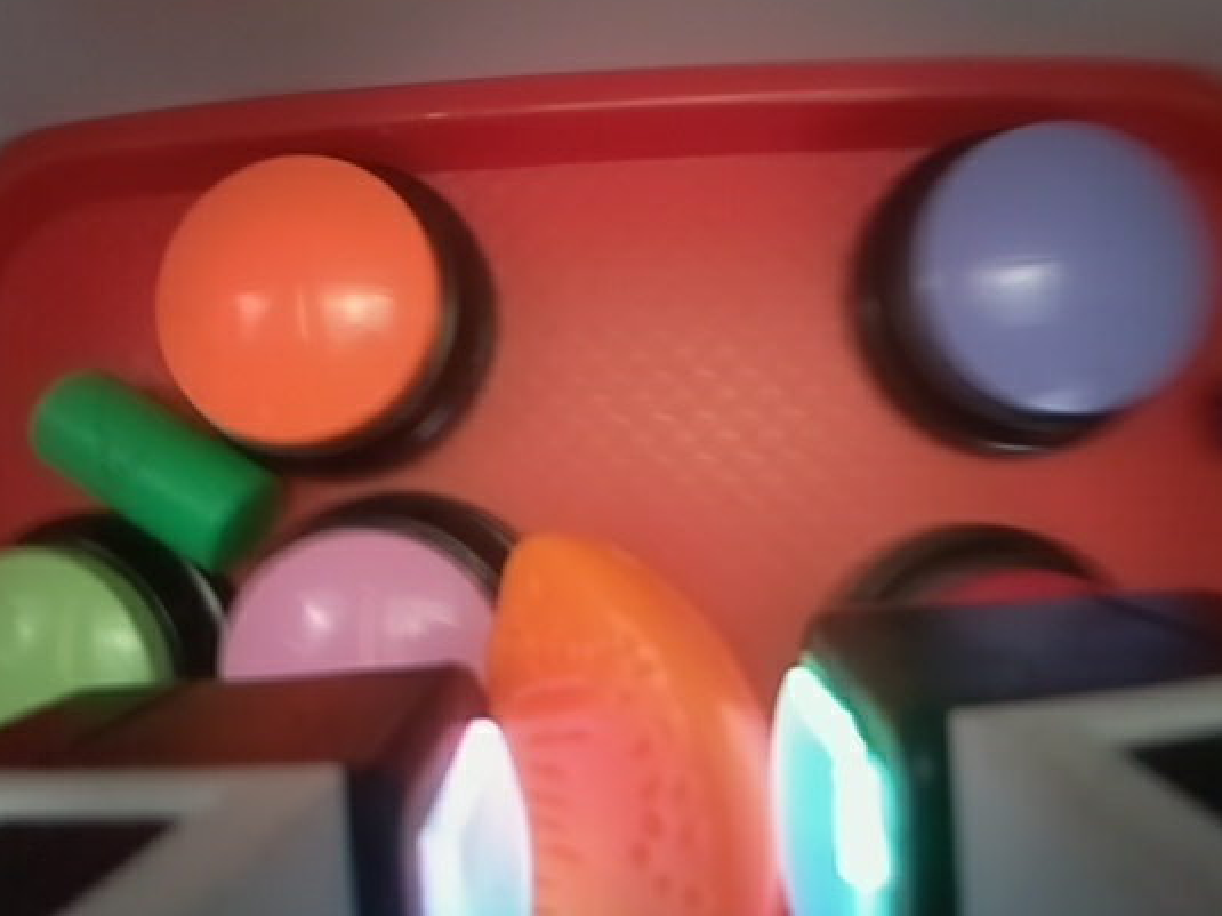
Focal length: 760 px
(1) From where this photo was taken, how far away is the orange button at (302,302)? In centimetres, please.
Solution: 17.2 centimetres
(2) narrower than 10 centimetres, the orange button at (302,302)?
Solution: yes
